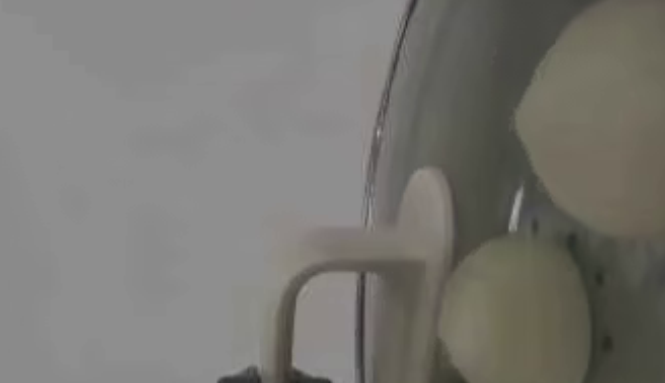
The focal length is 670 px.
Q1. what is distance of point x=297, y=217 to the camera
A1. 19.5 inches.

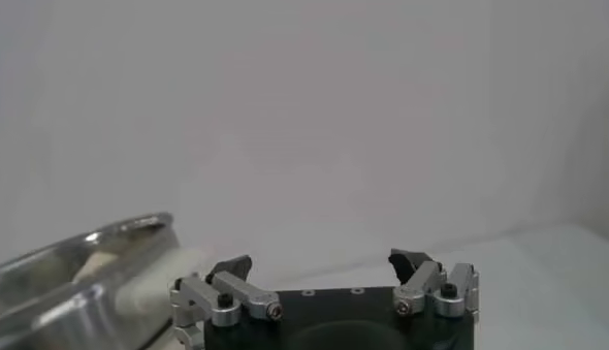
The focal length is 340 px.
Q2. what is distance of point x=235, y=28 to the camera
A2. 21.6 inches.

